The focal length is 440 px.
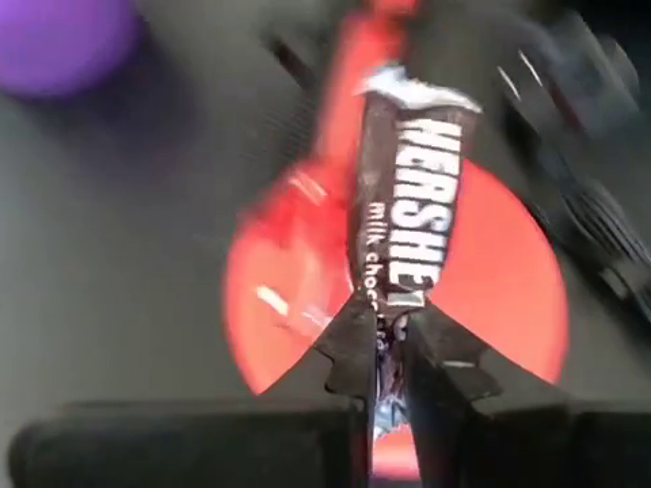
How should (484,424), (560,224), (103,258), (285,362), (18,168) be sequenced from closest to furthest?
(484,424)
(285,362)
(560,224)
(103,258)
(18,168)

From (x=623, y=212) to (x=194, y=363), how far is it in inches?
9.00

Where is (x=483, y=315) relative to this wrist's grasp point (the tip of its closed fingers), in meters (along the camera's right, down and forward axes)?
(0.051, 0.011, 0.072)

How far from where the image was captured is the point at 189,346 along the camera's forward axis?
0.719 feet

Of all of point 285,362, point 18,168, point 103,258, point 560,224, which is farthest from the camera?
point 18,168

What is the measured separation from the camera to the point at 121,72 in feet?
0.945

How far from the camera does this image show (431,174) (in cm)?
10.2

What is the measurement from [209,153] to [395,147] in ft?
0.589

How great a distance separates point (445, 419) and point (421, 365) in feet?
0.037

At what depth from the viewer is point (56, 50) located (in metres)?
0.258

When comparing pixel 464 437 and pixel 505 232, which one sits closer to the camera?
pixel 464 437

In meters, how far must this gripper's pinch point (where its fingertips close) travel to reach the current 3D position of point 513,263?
0.105

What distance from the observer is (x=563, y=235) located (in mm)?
217

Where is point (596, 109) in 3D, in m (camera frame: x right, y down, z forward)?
(0.153, -0.076, 0.240)

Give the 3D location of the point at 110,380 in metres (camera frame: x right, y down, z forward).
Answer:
(-0.105, 0.067, 0.218)

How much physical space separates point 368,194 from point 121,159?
0.210 m

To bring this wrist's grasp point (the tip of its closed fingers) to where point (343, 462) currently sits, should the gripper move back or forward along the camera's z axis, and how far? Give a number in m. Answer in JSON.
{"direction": "back", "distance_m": 0.073}

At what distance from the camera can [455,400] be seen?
2.57 inches

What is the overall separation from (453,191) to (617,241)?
0.160 m

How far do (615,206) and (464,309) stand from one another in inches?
4.29

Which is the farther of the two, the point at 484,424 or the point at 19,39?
the point at 19,39

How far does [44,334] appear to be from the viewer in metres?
0.230

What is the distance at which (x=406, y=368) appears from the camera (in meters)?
0.089

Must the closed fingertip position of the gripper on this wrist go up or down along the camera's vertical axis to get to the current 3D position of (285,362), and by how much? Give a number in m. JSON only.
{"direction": "down", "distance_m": 0.030}

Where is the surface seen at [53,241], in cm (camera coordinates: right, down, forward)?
(-15.1, -0.1, 24.9)

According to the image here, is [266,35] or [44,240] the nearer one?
[44,240]

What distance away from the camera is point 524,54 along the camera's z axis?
0.849 feet
